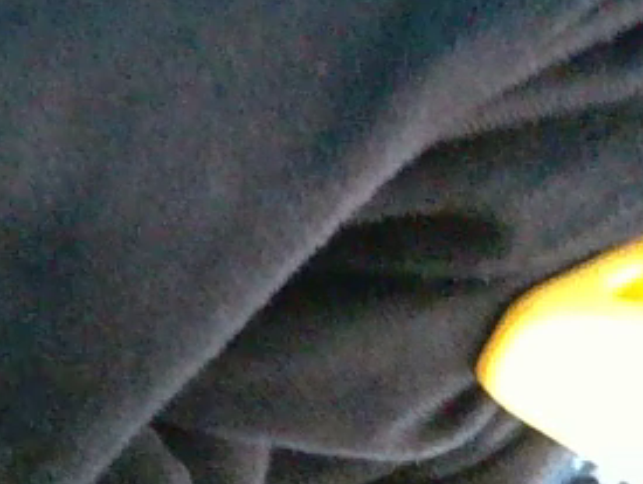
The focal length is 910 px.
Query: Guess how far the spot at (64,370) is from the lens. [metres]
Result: 0.10 m
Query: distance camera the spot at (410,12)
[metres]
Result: 0.10 m
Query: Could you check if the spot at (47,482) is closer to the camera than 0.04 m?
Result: No
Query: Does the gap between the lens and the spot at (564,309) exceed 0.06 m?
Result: Yes
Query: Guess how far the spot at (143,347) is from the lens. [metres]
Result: 0.10 m
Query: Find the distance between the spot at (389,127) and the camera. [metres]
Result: 0.09 m
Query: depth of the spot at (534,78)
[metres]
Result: 0.10 m
